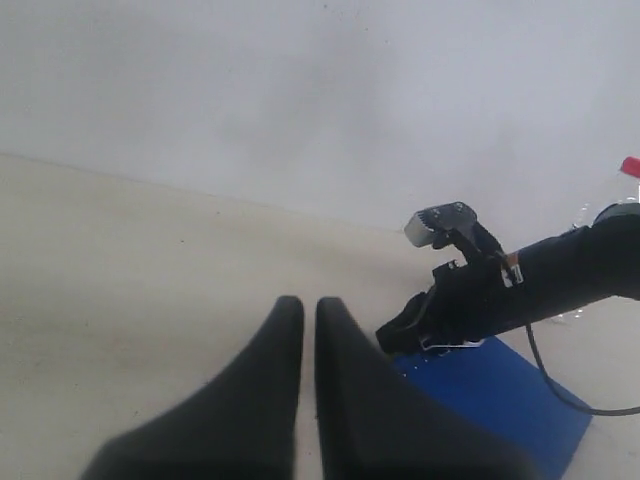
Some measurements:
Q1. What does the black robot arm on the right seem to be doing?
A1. It seems to be reaching down to handle the flat blue object beneath its gripper.

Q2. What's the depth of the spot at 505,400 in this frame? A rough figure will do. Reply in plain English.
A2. 47 cm from the camera.

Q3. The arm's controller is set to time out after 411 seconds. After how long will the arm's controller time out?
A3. 411 seconds

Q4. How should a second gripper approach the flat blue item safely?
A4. Approach slowly from a free edge, keeping clear of the other arm and its cable.

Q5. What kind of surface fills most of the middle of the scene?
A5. It is a plain, mostly empty beige surface.

